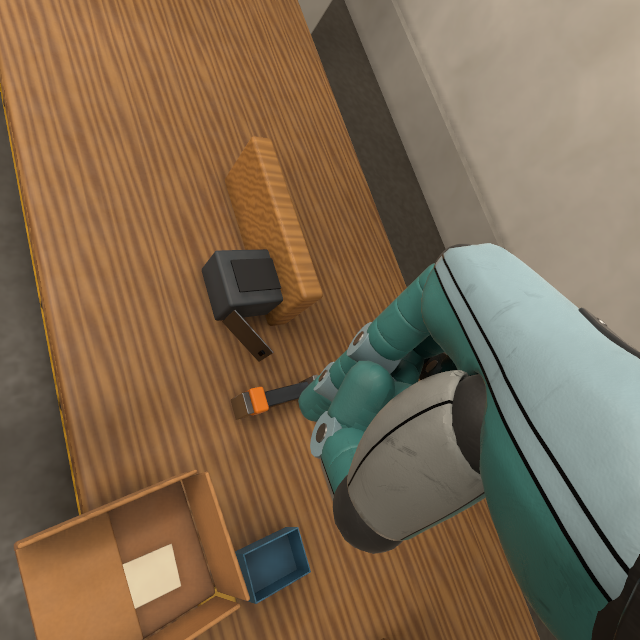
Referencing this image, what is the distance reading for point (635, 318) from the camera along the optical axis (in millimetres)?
2262

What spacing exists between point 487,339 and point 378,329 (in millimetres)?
61

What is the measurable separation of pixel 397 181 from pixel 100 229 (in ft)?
7.79

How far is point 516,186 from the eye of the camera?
104.74 inches

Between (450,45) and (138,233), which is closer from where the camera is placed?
(138,233)

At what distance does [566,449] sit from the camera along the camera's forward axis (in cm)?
7.1

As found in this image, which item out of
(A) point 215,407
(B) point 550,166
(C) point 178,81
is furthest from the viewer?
(B) point 550,166

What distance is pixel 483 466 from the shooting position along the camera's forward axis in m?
0.09

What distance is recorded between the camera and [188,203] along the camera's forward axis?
1133 mm

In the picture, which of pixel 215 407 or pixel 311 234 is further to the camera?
pixel 311 234

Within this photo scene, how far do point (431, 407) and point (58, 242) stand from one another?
1018 millimetres

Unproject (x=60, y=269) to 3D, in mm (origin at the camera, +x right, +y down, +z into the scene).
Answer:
(-528, -103, 906)

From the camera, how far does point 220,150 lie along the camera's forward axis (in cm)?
125.5

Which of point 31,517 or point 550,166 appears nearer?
point 31,517

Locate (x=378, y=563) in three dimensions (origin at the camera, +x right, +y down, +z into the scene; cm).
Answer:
(14.0, 58.2, 106.4)

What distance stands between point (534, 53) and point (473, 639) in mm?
2795

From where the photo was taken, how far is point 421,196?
3.10 metres

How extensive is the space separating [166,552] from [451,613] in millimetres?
837

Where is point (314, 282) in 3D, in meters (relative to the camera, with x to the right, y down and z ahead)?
(-0.013, -0.087, 1.029)

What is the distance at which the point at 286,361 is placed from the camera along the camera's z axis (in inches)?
44.29

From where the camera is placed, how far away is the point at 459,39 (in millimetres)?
2836

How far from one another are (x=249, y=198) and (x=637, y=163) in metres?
2.08

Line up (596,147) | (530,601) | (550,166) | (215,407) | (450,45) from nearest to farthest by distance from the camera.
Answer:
(530,601) < (215,407) < (596,147) < (550,166) < (450,45)
